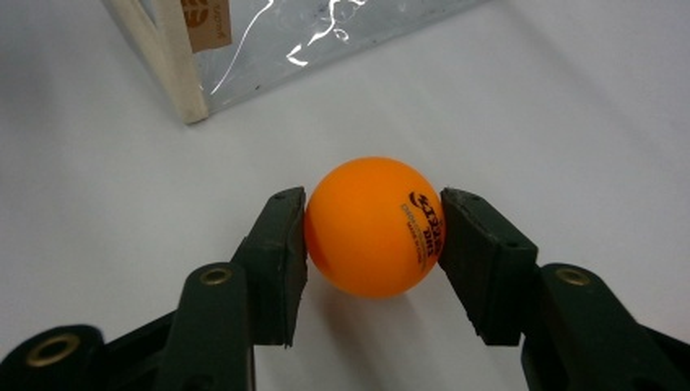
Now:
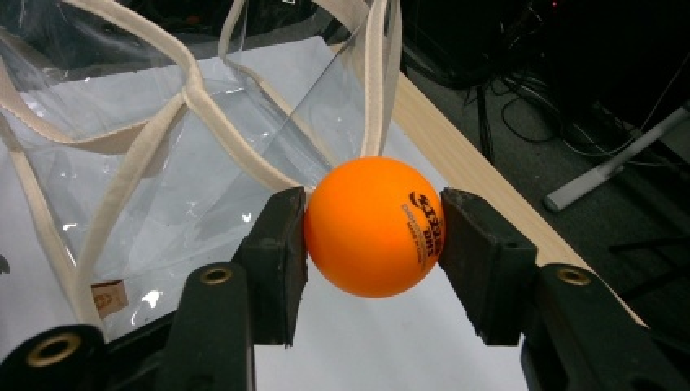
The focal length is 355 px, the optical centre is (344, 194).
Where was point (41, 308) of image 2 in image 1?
[102, 64]
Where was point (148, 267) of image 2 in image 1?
[252, 23]
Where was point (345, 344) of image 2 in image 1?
[582, 143]
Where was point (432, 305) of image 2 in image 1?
out of view
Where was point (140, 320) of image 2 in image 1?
[249, 88]
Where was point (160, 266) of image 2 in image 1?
[269, 23]
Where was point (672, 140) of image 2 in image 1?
out of view
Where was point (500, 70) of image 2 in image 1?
out of view
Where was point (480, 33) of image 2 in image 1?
out of view
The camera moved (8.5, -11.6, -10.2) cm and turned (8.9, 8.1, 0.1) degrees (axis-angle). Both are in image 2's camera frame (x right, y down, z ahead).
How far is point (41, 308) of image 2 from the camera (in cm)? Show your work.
Same point in image 1: (102, 64)
Lens distortion: small
With the camera's turn undone = (102, 64) rotated by (-8.9, -8.1, -0.1) degrees = (34, 113)
Parallax in y = 113 - 308 = -195 px
Pixels from centre = 113 - 194 = -81 px
Depth = (focal length · move down - pixels from centre · move ahead) / parallax = (355 · (-11.6) - (-81) · (-10.2)) / (-195) = (-4118 - 826.2) / (-195) = -4944.2 / (-195) = 25.4 cm
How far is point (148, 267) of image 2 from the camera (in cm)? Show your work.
Same point in image 1: (252, 23)
Lens distortion: small
With the camera's turn undone = (252, 23) rotated by (-8.9, -8.1, -0.1) degrees = (203, 81)
Parallax in y = 81 - 267 = -186 px
Pixels from centre = 81 - 194 = -113 px
Depth = (focal length · move down - pixels from centre · move ahead) / parallax = (355 · (-11.6) - (-113) · (-10.2)) / (-186) = (-4118 - 1152.6) / (-186) = -5270.6 / (-186) = 28.3 cm
